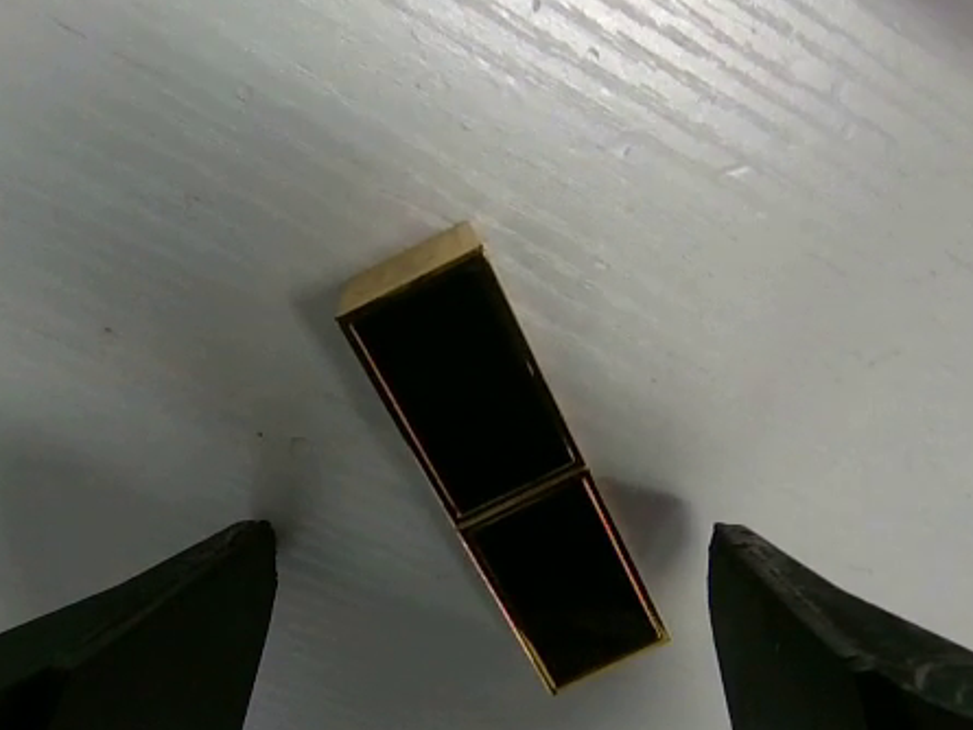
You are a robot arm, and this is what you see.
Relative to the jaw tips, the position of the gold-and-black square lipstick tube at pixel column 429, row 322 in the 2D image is higher.
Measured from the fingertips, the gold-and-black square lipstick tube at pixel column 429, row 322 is 5 centimeters away.
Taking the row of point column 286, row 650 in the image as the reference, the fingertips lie above it.
